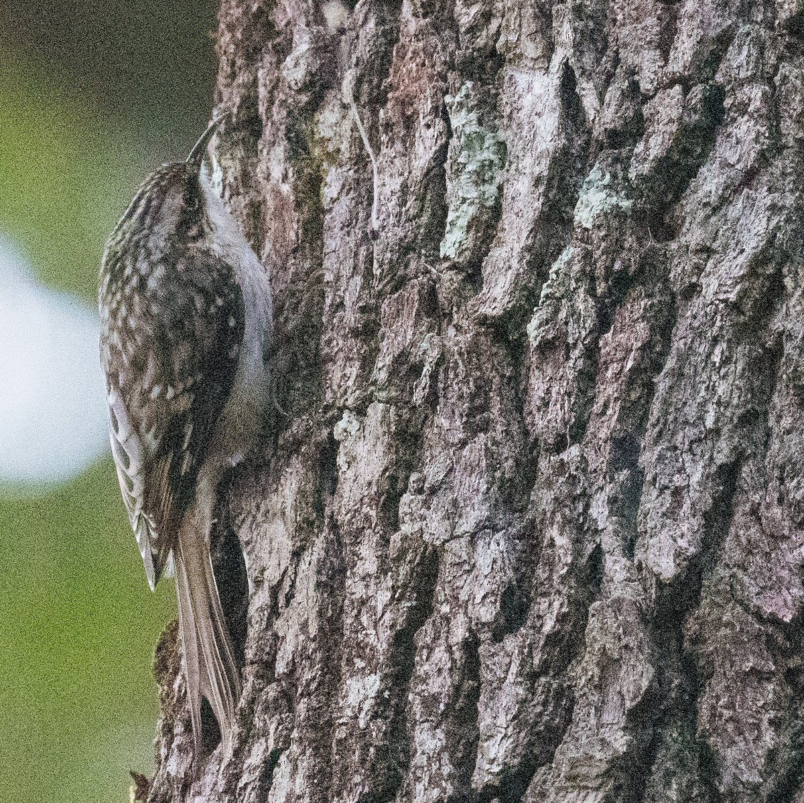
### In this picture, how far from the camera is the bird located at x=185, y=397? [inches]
10.9

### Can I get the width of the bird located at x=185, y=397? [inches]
1.2

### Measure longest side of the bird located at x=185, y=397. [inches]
4.6

